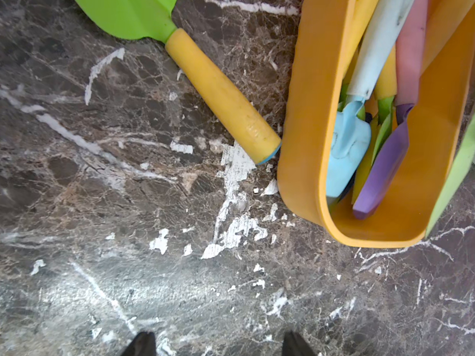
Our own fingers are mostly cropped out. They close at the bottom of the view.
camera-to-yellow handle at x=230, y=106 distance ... 177 mm
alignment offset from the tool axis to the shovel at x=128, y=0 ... left 57 mm and up 120 mm
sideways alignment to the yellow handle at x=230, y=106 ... right 9 mm
